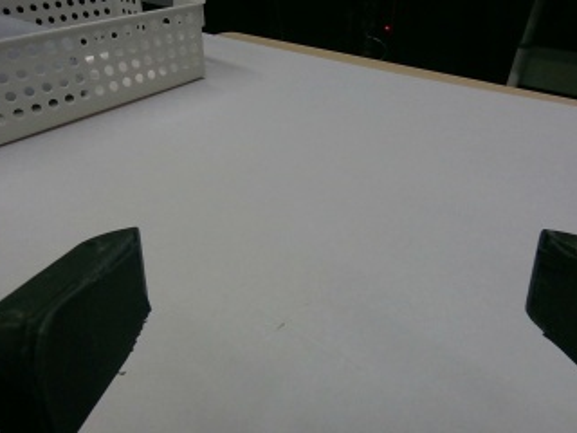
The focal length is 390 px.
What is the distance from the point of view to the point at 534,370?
170 mm

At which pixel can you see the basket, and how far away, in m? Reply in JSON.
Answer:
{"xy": [54, 76], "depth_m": 0.364}

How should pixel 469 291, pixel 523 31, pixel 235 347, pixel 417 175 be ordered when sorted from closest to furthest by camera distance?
pixel 235 347 → pixel 469 291 → pixel 417 175 → pixel 523 31

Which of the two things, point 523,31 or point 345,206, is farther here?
point 523,31

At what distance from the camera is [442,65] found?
1646 mm

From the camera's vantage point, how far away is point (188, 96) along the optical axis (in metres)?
0.449

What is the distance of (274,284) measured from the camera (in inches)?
8.56

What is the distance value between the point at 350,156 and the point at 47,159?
0.258m

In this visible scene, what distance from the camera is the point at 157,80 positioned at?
17.40 inches

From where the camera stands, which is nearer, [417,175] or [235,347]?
[235,347]

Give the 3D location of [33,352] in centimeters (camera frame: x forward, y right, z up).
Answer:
(5.5, -3.5, -1.9)

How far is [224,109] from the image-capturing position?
1.360ft

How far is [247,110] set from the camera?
41.0 centimetres

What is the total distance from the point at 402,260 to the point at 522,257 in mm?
71

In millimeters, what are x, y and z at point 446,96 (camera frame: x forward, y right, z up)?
(430, 176, 134)

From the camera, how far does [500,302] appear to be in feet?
0.659

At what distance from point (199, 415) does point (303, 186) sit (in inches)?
6.91

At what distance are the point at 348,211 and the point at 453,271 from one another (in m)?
0.078
